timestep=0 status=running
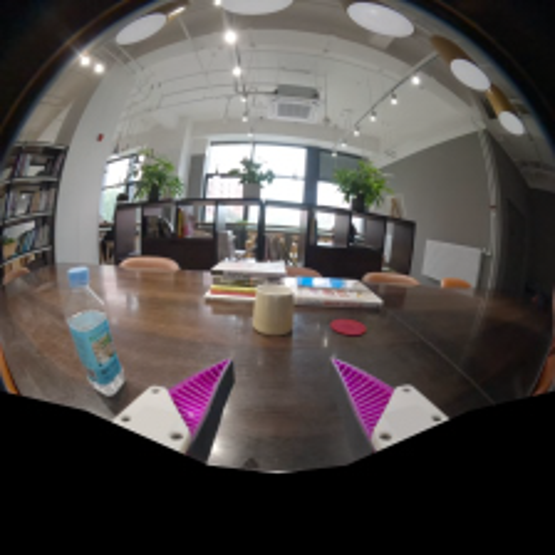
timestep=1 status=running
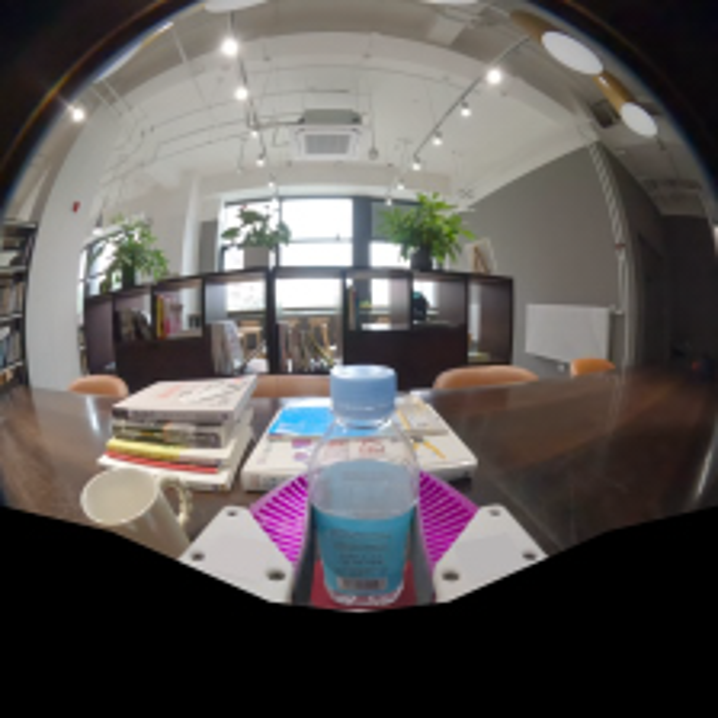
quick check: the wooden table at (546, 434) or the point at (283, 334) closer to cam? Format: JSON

{"value": "wooden table at (546, 434)"}

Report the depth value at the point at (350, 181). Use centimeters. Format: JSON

{"value_cm": 510.1}

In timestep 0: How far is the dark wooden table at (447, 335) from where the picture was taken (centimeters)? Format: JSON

{"value_cm": 42.7}

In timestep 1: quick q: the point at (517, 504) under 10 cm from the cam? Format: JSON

{"value": false}

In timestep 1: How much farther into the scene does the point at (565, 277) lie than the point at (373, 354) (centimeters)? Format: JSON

{"value_cm": 120.0}

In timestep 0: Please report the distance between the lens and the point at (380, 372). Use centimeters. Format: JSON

{"value_cm": 31.4}

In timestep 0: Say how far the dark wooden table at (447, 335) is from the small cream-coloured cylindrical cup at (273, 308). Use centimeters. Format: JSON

{"value_cm": 47.0}

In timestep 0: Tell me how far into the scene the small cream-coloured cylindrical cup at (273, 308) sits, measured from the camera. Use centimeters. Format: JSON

{"value_cm": 42.9}

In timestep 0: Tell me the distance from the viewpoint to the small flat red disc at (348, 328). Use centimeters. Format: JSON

{"value_cm": 48.5}

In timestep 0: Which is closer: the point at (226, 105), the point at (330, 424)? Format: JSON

{"value": "point at (330, 424)"}

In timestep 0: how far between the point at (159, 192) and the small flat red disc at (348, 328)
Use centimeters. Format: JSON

{"value_cm": 203.2}

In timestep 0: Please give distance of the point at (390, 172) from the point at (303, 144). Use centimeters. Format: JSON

{"value_cm": 272.2}

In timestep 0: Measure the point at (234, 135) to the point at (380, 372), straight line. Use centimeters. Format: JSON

{"value_cm": 660.4}

